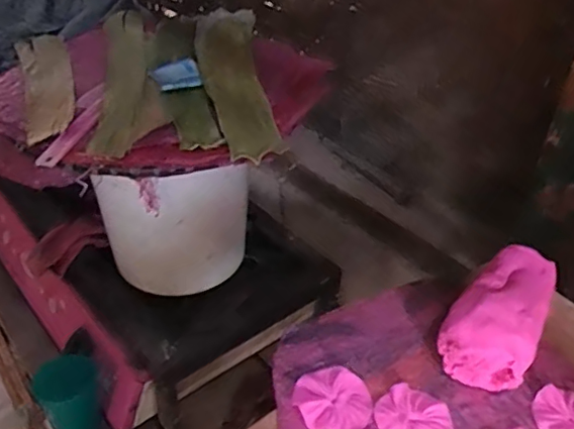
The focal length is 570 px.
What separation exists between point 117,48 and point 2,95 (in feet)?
0.605

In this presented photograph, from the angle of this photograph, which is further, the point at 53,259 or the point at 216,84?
the point at 53,259

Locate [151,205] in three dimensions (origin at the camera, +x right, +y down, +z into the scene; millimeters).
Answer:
(-160, -11, 674)

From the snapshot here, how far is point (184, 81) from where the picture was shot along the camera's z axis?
0.718 metres

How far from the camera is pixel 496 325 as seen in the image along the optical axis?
0.595m

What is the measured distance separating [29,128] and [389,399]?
47.8 cm

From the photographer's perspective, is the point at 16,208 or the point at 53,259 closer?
the point at 53,259

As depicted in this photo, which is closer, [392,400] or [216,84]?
[392,400]

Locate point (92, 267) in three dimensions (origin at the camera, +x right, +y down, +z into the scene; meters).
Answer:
(-0.282, 0.078, 0.832)

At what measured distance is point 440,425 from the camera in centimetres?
57.7

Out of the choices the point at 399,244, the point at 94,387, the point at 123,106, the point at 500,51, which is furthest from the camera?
the point at 399,244

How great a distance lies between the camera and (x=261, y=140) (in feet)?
2.003

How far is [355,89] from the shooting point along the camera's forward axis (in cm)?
114.9

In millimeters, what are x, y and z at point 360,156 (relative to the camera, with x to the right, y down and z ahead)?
(152, -120, 1197)

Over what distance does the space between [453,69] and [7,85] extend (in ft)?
2.219

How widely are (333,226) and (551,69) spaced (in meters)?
0.538

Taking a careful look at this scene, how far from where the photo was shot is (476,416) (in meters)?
0.594

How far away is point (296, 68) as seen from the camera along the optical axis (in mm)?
773

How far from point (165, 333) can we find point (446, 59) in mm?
629

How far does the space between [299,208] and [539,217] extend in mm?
494

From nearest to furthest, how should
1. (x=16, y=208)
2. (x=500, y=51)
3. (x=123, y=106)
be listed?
(x=123, y=106) < (x=500, y=51) < (x=16, y=208)

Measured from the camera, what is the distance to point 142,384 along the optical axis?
0.753 m

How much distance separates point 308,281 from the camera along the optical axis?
81.9 centimetres
